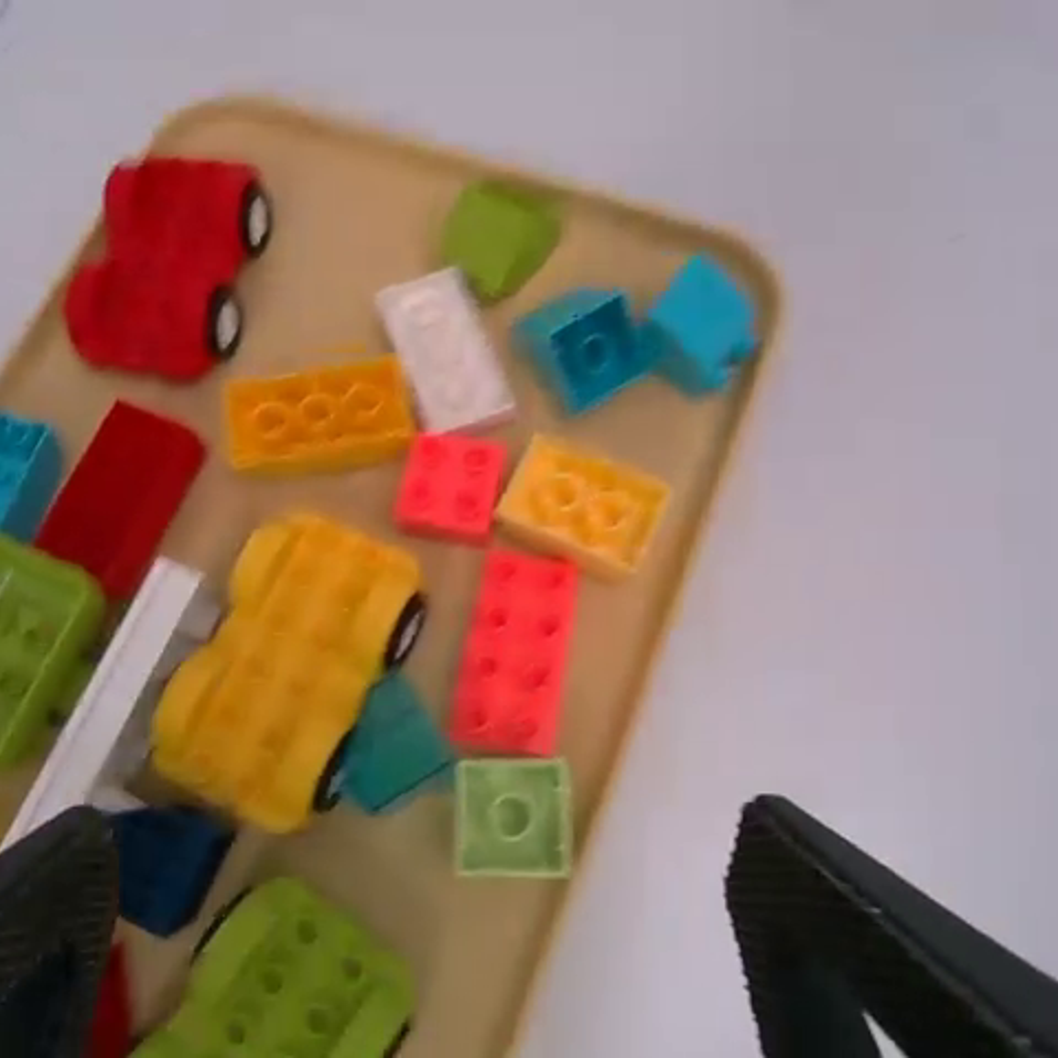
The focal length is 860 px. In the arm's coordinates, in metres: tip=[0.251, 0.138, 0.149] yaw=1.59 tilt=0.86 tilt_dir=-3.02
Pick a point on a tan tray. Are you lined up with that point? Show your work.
Tan tray: at (333, 241)
Where the gripper would land, going straight down: (491, 877)
Error right in the picture: about -0.056 m
Error up in the picture: about 0.242 m
Picture right, in the arm's axes = (cos(yaw), sin(yaw)) = (cos(1.59), sin(1.59)) = (-0.019, 1.000)
Picture up, in the arm's axes = (-sin(yaw), cos(yaw)) = (-1.000, -0.019)
Move = error right * picture right + error up * picture up = -0.056 * (-0.019, 1.000) + 0.242 * (-1.000, -0.019) = (-0.241, -0.061) m
New position = tip + move = (0.251, 0.138) + (-0.241, -0.061) = (0.010, 0.077) m
Distance to move = sqrt((-0.241)^2 + (-0.061)^2) = 0.249 m
Lined up (within 0.02 m)? 0.249 >= 0.02, so no
